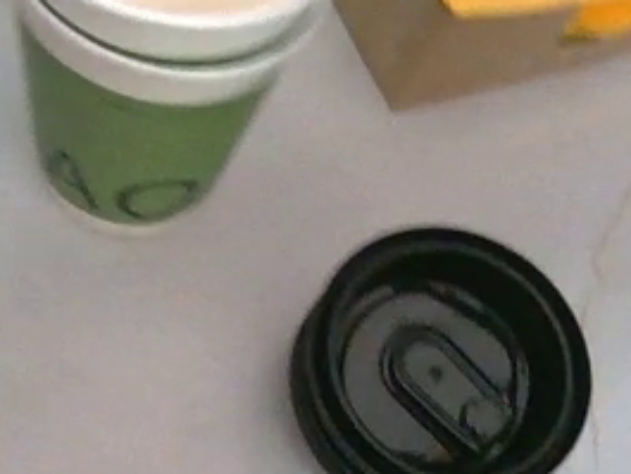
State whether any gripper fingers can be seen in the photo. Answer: No, no gripper fingers are visible in the photo.
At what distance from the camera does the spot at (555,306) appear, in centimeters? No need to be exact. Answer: Somewhere near 30 cm.
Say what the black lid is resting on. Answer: A light-coloured surface
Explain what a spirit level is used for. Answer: A spirit level is used to check whether a surface is perfectly horizontal or vertical.
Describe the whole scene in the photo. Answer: A green paper cup with a white rim and handwritten marks holds a pale drink on a light surface. A round black lid lies nearby, and part of a brown, box-like object with something yellow-orange on it shows at the top right.
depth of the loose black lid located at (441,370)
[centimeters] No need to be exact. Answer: Approximately 30 cm.
